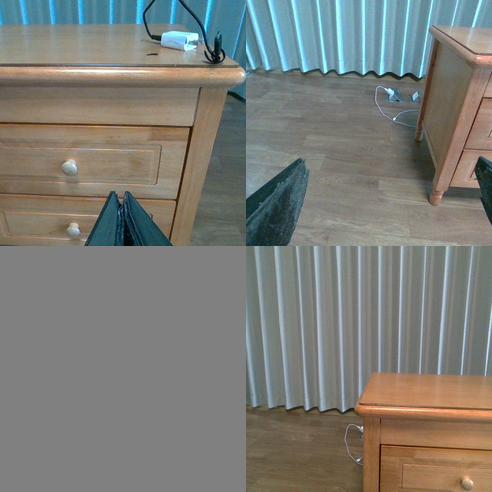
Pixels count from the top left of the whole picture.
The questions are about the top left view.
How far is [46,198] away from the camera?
475mm

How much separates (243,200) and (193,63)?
0.660 meters

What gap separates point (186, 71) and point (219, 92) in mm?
60

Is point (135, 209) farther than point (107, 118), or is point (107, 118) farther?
point (107, 118)

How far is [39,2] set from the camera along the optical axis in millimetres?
1253

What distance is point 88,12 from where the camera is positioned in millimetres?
1301

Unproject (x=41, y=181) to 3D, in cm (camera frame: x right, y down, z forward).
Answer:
(-14.3, 10.2, 45.7)

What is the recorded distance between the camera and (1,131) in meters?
0.408

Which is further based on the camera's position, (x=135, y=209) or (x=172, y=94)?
(x=172, y=94)

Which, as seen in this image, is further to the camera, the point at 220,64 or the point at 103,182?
the point at 103,182

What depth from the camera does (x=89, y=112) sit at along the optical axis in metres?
0.395

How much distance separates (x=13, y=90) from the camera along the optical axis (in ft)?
1.233

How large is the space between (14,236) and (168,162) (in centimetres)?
35.3

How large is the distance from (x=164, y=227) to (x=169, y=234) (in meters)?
0.026

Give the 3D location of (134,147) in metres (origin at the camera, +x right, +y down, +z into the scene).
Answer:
(0.017, 0.039, 0.428)

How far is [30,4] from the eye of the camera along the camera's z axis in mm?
1255

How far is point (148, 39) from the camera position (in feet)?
1.728
